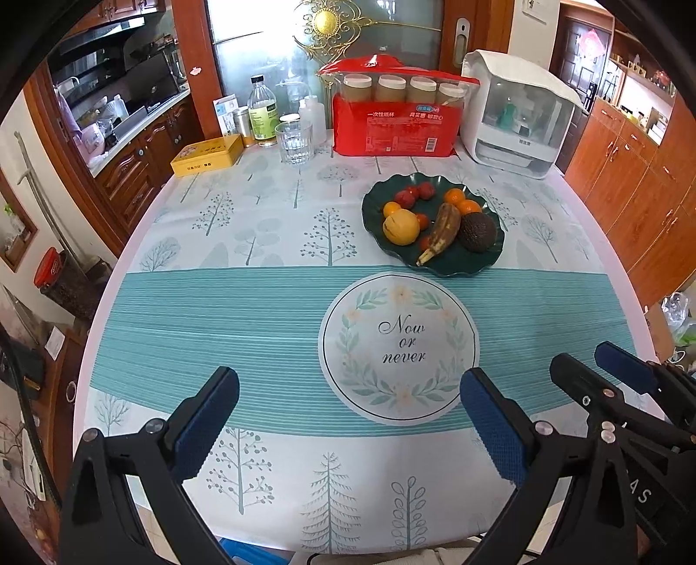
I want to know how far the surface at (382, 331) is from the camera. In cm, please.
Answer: 32.6
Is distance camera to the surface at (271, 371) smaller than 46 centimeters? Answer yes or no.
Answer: yes
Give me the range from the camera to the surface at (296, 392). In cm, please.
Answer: 28.8
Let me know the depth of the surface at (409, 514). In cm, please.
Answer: 20.8
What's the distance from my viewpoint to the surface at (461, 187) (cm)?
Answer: 45.0
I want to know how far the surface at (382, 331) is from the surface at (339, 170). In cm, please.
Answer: 36.7
